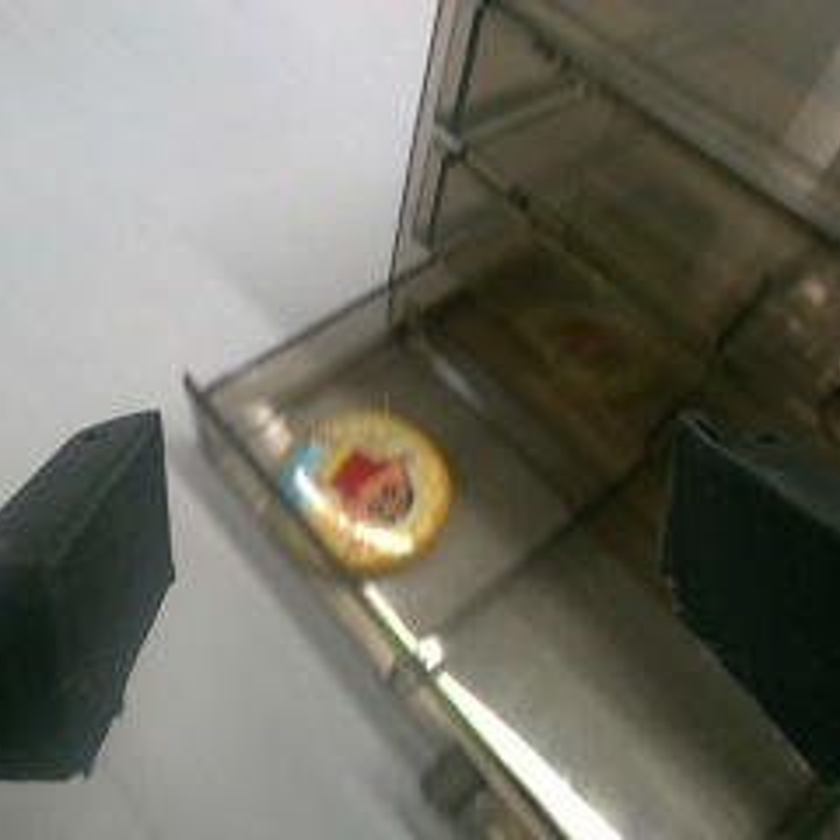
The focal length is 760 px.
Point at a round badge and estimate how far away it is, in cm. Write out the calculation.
Pixel: (369, 488)
Edge pixels: (314, 431), (425, 542)
Apparent size = sqrt((425 - 314)**2 + (542 - 431)**2) = 157 px
Physical size ~ 4.0 cm
Distance = focal length * physical size / apparent size = 760 * 4.0 / 157 = 19.4 cm
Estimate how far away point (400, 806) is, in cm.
15.5
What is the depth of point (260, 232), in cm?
24.5
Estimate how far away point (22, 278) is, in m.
0.227
